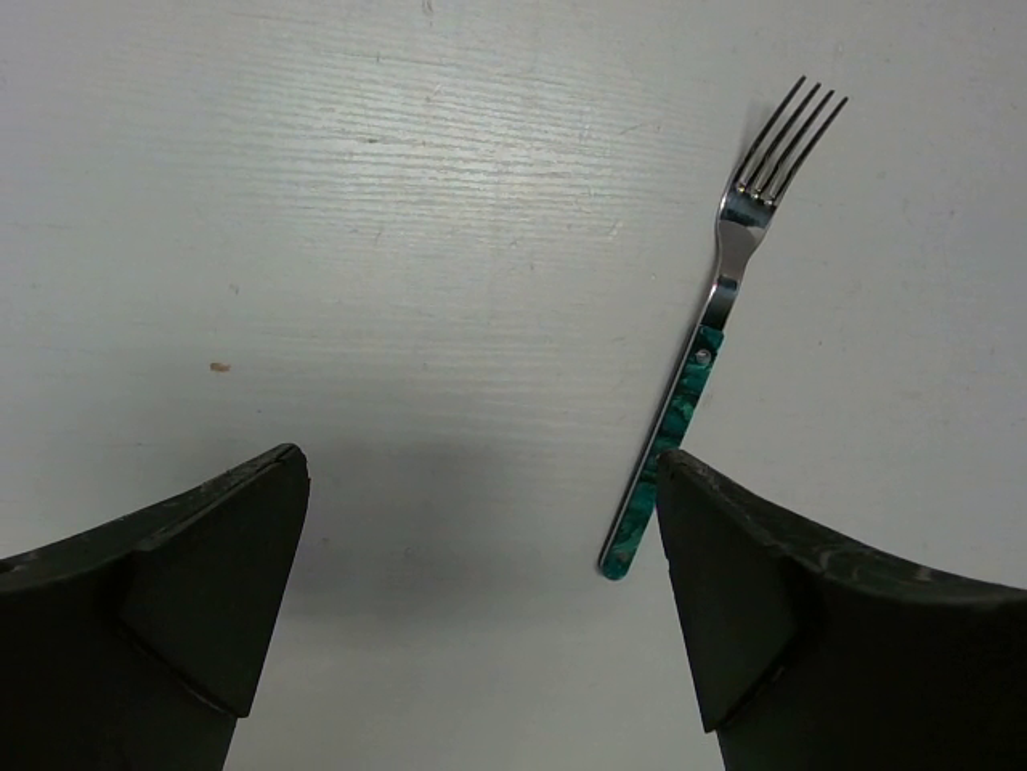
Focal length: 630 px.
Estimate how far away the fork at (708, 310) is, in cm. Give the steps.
Real span ~ 17.7 cm
Edge pixels: (631, 477), (813, 85)
Apparent span = sqrt((813 - 631)**2 + (477 - 85)**2) = 432 px
Distance = focal length * real span / apparent span = 630 * 17.7 / 432 = 25.8 cm
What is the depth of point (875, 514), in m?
0.299
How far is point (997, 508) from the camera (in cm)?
31.1
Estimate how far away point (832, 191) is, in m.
0.265
